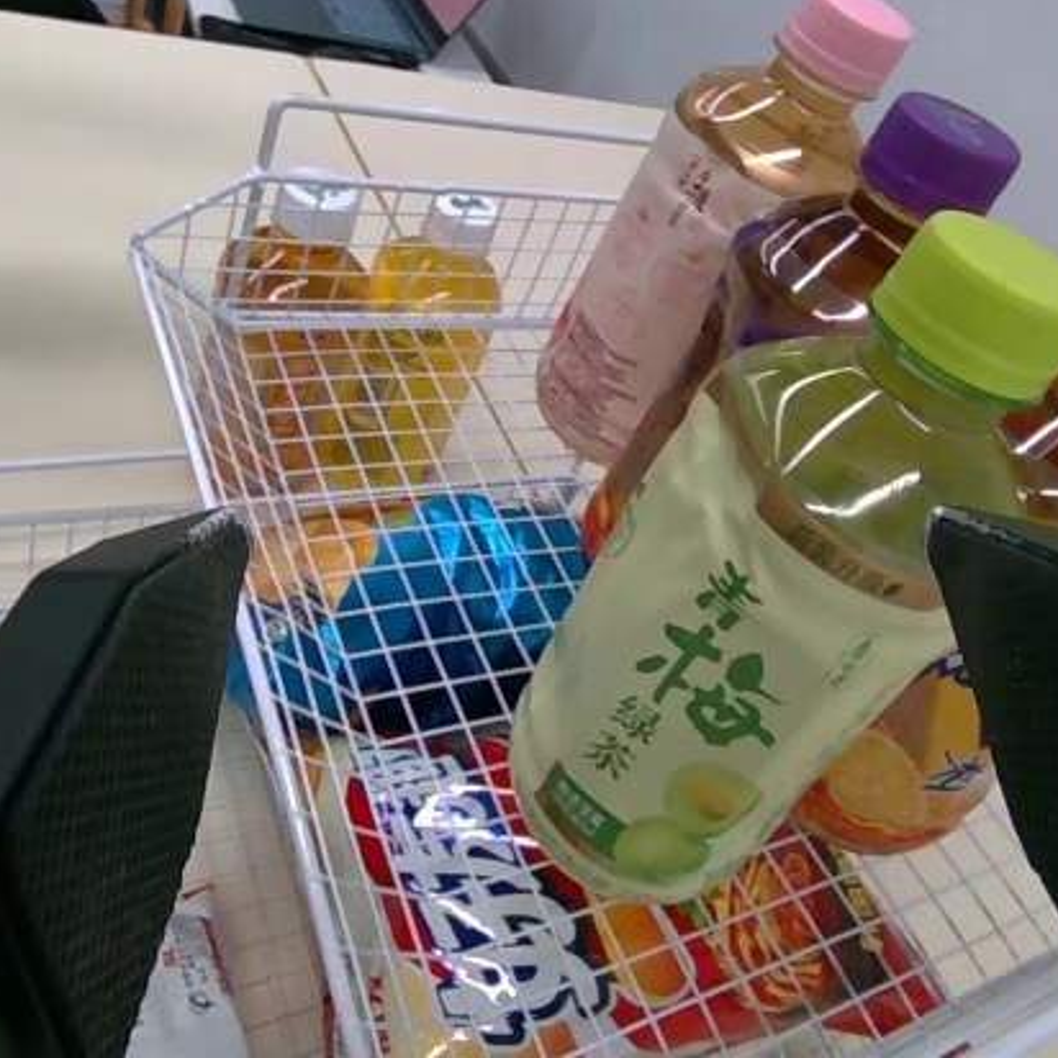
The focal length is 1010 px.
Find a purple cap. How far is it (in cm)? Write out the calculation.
Location: (938, 157)
Opposite edges: (878, 124), (997, 196)
Size in the image = sqrt((997 - 878)**2 + (196 - 124)**2) = 139 px
Actual size ~ 3.1 cm
Distance = focal length * actual size / size in the image = 1010 * 3.1 / 139 = 22.5 cm
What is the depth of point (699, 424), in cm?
19.2
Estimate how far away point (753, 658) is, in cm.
18.3
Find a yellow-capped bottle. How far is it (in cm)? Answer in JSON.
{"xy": [407, 383], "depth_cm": 40.8}
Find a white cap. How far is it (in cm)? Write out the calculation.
Location: (458, 222)
Opposite edges: (429, 212), (494, 229)
Size in the image = sqrt((494 - 429)**2 + (229 - 212)**2) = 67 px
Actual size ~ 2.7 cm
Distance = focal length * actual size / size in the image = 1010 * 2.7 / 67 = 40.7 cm
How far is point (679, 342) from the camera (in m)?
0.308
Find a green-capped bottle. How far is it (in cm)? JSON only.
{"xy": [756, 609], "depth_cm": 17.8}
